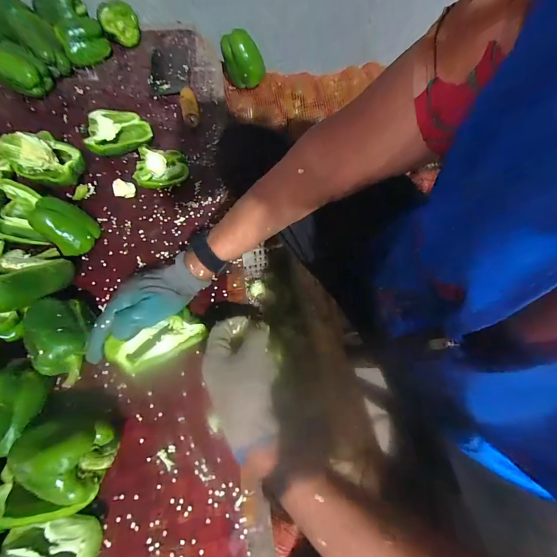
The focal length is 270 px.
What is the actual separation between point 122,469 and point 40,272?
0.890 feet

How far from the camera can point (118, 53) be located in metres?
0.559

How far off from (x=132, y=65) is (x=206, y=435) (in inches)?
27.80

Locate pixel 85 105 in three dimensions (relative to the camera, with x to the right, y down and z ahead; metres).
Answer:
(-0.384, -0.343, 0.535)

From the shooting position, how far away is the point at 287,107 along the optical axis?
0.655 m

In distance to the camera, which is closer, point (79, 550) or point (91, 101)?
point (79, 550)

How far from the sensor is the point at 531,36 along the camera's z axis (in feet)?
0.484

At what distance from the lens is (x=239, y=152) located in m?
0.539

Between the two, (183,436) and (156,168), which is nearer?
(183,436)

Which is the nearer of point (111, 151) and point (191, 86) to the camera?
point (111, 151)

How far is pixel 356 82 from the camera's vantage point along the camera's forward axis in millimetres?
687

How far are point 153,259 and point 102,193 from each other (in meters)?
0.164

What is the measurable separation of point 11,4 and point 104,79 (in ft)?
0.648

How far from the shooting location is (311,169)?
27.3 cm

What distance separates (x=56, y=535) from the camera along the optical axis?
11.01 inches

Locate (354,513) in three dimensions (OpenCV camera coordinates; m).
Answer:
(0.061, 0.191, 0.218)

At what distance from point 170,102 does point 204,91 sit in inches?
2.86

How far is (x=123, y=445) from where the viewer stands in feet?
1.091

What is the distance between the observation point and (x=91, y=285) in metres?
0.406

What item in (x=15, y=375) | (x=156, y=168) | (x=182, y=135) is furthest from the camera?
(x=182, y=135)

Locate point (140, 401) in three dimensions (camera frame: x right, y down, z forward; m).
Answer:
(-0.181, 0.162, 0.355)

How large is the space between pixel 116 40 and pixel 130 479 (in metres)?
0.784

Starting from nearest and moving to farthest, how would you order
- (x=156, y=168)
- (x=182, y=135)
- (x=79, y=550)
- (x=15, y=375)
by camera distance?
1. (x=79, y=550)
2. (x=15, y=375)
3. (x=156, y=168)
4. (x=182, y=135)
